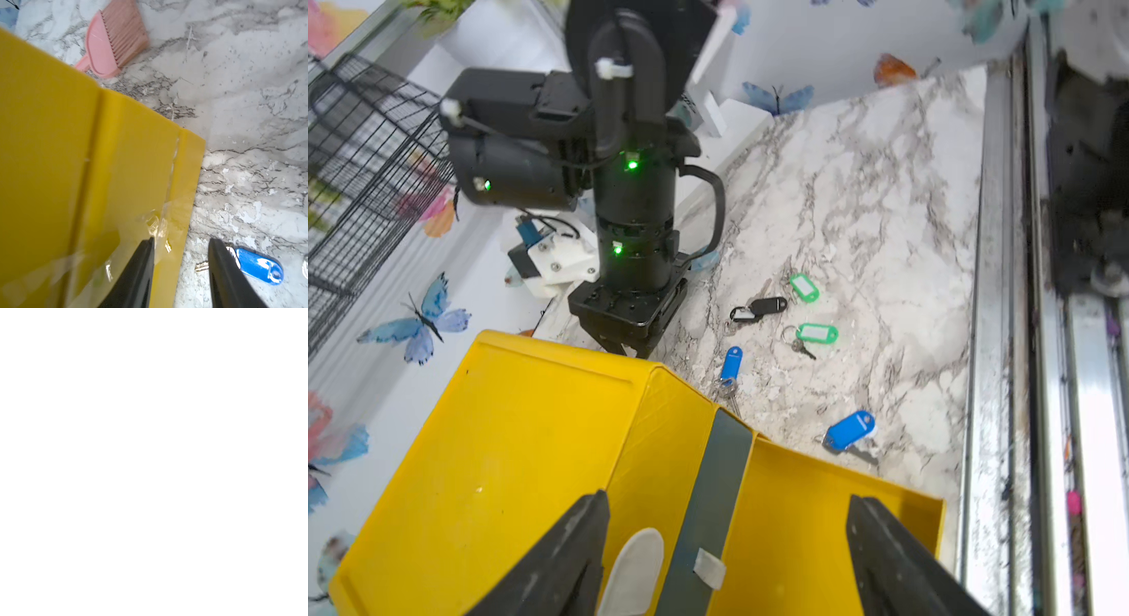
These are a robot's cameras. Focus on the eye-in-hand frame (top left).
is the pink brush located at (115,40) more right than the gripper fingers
No
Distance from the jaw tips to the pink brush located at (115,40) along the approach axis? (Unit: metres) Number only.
0.258
